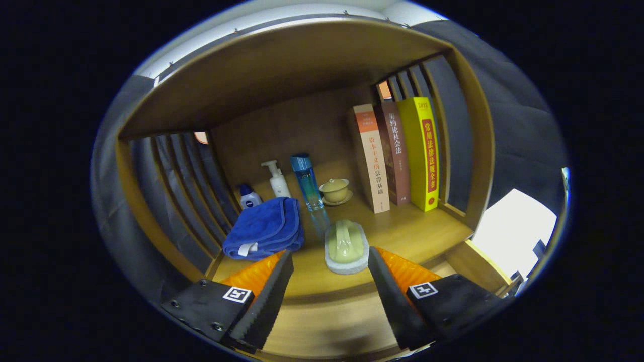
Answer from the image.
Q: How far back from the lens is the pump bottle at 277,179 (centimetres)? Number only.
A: 46.1
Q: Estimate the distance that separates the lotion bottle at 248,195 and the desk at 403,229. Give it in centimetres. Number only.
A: 43.2
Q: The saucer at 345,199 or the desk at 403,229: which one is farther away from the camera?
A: saucer
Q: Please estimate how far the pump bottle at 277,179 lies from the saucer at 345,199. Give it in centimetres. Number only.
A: 20.9
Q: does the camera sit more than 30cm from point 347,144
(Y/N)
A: Y
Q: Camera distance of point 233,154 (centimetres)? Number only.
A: 45.1
